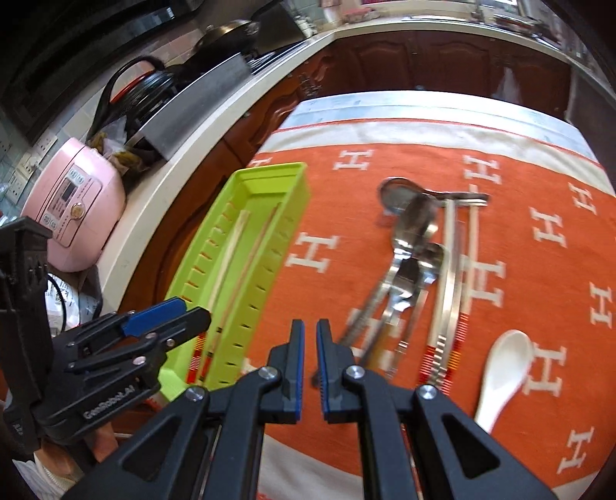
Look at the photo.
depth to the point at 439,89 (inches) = 27
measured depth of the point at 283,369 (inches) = 3
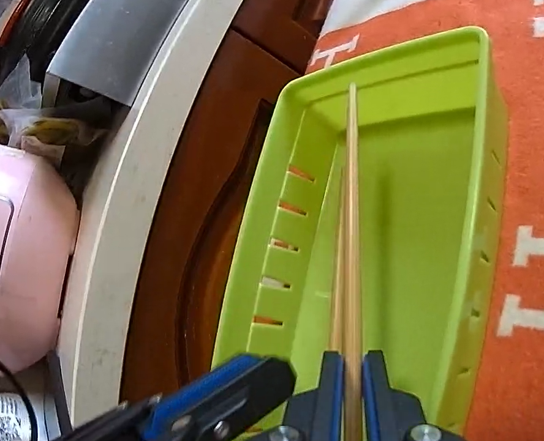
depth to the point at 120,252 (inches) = 10
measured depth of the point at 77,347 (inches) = 9
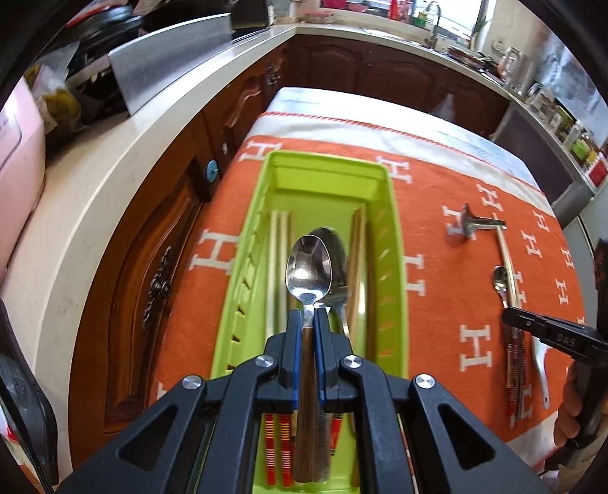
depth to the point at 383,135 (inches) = 12
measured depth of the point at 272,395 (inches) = 3
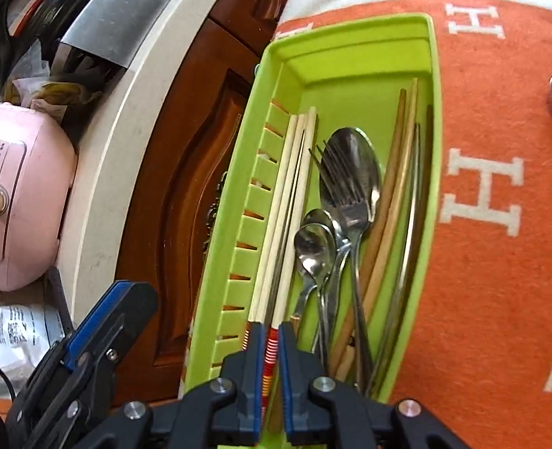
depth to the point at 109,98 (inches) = 10
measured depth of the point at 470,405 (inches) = 4
